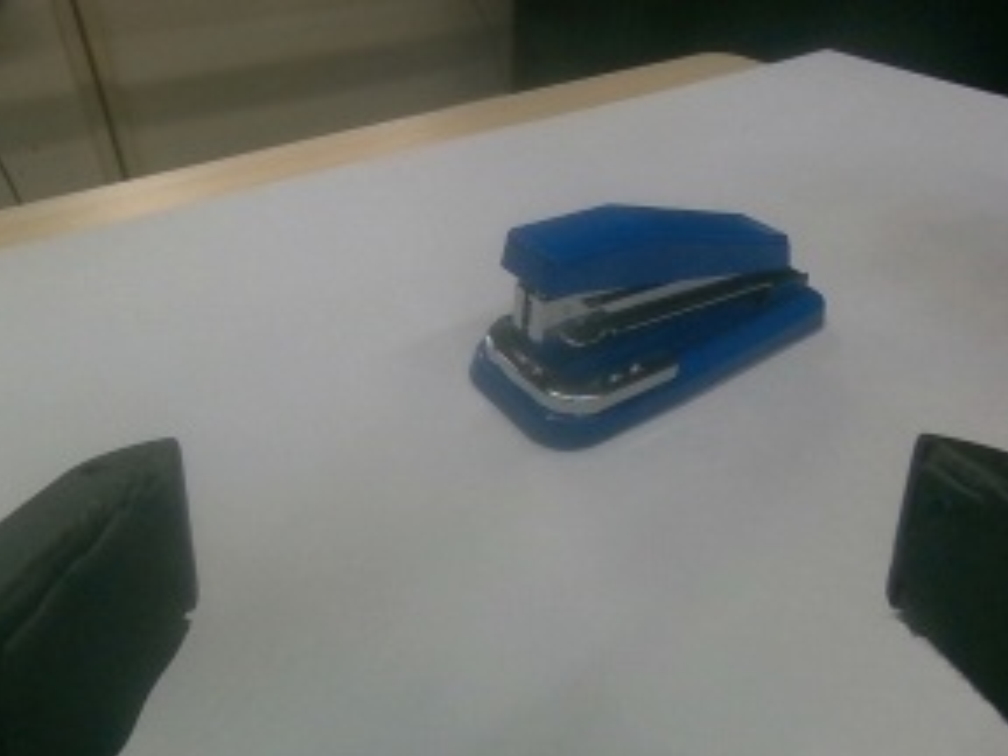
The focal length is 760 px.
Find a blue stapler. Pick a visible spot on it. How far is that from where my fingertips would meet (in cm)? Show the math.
Where the fingertips would meet: at (527, 470), depth ~ 11.4 cm
Blue stapler: at (659, 295), depth ~ 25.3 cm
Forward = object depth - fingertip depth = 25.3 - 11.4 = 13.9 cm
Right of the fingertips ~ 5.6 cm
Down from the fingertips ~ -4.9 cm
Straight-line distance = sqrt(forward**2 + right**2 + down**2) = sqrt(13.9**2 + 5.6**2 + (-4.9)**2) = 15.8 cm
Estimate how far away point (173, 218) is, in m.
0.356
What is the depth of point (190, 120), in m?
1.415
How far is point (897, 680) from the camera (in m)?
0.176
